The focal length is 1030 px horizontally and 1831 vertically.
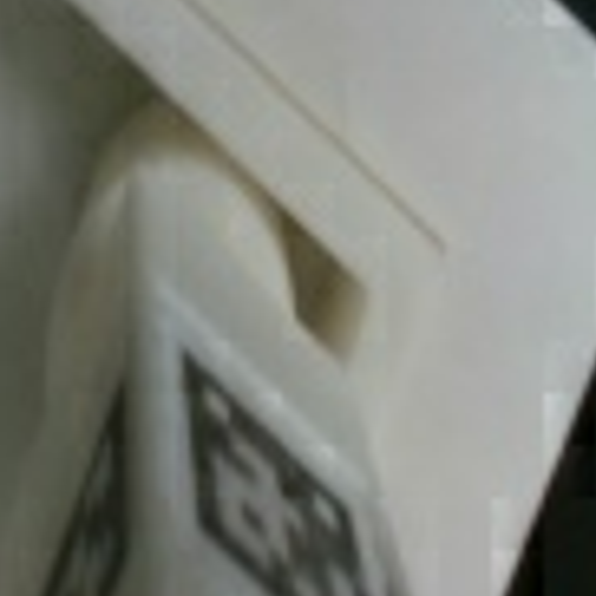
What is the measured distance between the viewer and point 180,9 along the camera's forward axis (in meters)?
0.123

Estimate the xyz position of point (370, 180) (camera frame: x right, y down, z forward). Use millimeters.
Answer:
(9, -8, 127)

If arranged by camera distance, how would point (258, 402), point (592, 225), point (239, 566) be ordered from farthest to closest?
point (592, 225)
point (258, 402)
point (239, 566)

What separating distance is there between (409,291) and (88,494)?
0.164ft

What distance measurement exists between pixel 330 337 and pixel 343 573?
1.61 inches

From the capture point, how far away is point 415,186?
128 millimetres

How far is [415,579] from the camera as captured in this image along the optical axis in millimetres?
136

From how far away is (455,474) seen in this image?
0.440ft

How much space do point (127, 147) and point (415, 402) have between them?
0.151ft

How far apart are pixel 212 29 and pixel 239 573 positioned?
0.053 m

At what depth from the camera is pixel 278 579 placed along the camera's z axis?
8.5 centimetres

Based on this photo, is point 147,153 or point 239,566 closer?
point 239,566

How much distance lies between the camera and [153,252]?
0.357 ft

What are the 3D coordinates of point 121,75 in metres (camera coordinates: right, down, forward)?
(-0.026, -0.019, 0.151)

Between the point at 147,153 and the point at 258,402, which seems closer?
the point at 258,402

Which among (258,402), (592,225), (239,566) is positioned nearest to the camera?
(239,566)

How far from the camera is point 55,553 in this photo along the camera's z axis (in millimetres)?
90

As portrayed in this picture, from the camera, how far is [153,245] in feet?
0.359

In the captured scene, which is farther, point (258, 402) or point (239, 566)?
point (258, 402)

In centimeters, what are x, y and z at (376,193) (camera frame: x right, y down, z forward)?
(1.0, -0.7, 12.8)

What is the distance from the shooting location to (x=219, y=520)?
0.084 metres

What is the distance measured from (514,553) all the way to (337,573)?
0.049 m
